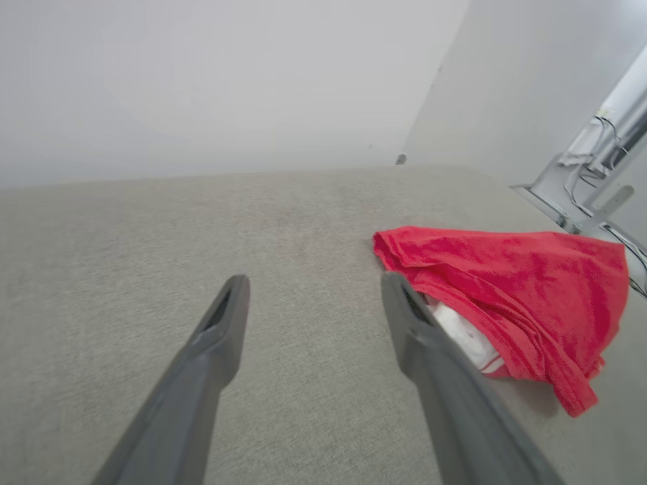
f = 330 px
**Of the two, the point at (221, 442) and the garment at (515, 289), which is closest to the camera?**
That's the point at (221, 442).

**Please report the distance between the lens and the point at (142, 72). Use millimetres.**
420 mm from the camera.

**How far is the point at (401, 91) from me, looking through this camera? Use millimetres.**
Approximately 686 mm.

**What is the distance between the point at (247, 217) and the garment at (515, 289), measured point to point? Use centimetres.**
Looks like 27.8 cm.

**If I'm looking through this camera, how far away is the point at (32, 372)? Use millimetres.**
207 mm.

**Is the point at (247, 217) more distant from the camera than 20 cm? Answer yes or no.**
Yes.

